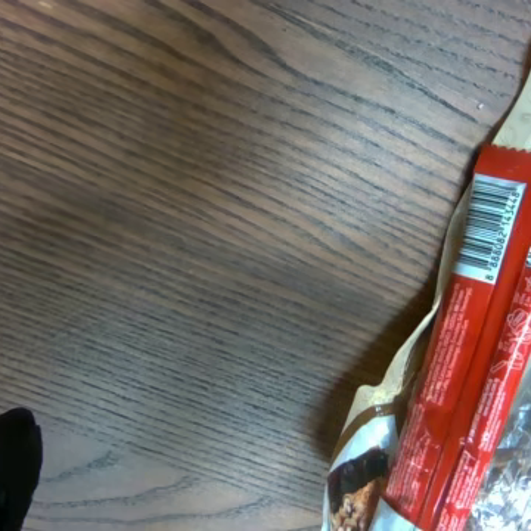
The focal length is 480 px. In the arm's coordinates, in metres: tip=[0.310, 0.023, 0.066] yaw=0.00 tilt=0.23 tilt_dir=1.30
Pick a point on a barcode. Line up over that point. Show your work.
Barcode: pixel (497, 192)
Going straight down, the gripper lands at: (271, 312)
Error right in the image ≈ 0.070 m
Error up in the image ≈ 0.044 m
Image right, in the arm's axes = (cos(yaw), sin(yaw)) = (cos(0.00), sin(0.00)) = (1.000, 0.000)
Image up, in the arm's axes = (-sin(yaw), cos(yaw)) = (0.000, 1.000)
Move = error right · image right + error up · image up = 0.070 · (1.000, 0.000) + 0.044 · (0.000, 1.000) = (0.070, 0.044) m
Target = tip + move = (0.310, 0.023) + (0.070, 0.044) = (0.380, 0.067) m
Distance to move = √(0.070² + 0.044²) = 0.083 m
Lined up before moving (within 0.02 m)? 0.083 ≥ 0.02, so no
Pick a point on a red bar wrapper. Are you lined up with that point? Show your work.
Red bar wrapper: pixel (516, 242)
Going straight down, the gripper lands at: (271, 312)
Error right in the image ≈ 0.074 m
Error up in the image ≈ 0.030 m
Image right, in the arm's axes = (cos(yaw), sin(yaw)) = (cos(0.00), sin(0.00)) = (1.000, 0.000)
Image up, in the arm's axes = (-sin(yaw), cos(yaw)) = (0.000, 1.000)
Move = error right · image right + error up · image up = 0.074 · (1.000, 0.000) + 0.030 · (0.000, 1.000) = (0.074, 0.030) m
Target = tip + move = (0.310, 0.023) + (0.074, 0.030) = (0.384, 0.053) m
Distance to move = √(0.074² + 0.030²) = 0.080 m
Lined up (within 0.02 m)? 0.080 ≥ 0.02, so no
